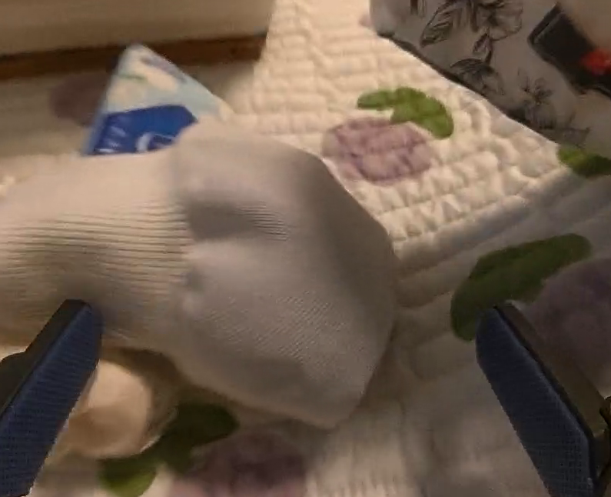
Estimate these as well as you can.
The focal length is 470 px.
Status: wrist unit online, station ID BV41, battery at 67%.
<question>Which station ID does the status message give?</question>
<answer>Station BV41</answer>
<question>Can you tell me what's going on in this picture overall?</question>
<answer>A pale, ribbed piece of fabric that looks like a sock lies on a quilted white cover printed with purple and green shapes. Two dark blue gripper fingers reach in from the lower left and lower right. Behind the fabric is a blue and white packet, and a white item with a dark floral print sits at the upper right.</answer>
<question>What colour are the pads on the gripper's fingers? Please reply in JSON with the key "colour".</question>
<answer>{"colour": "dark blue"}</answer>
<question>Of the blue-and-white tissue pack @ column 153, row 111 and the surface at column 159, row 417, which has the smaller depth?</question>
<answer>The surface at column 159, row 417</answer>
<question>Distance from the surface at column 258, row 411 to the surface at column 455, row 376, in centimetres?</question>
<answer>Roughly 6.5 cm</answer>
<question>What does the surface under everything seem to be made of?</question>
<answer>It seems to be made of quilted fabric.</answer>
<question>Could you estimate how far the surface at column 333, row 488 is from the camera, in centimetres?</question>
<answer>Roughly 13.8 cm</answer>
